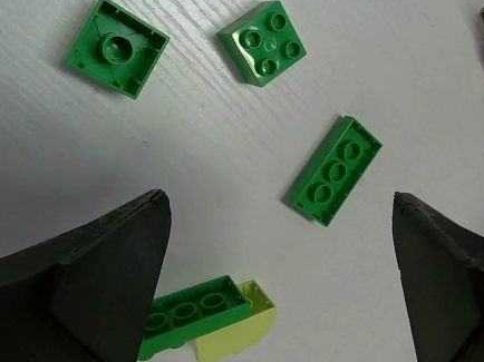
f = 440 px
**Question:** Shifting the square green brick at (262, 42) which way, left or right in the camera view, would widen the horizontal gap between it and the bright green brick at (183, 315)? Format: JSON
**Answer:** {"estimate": "right"}

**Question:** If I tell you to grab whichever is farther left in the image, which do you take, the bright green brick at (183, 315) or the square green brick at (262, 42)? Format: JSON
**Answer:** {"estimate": "the bright green brick"}

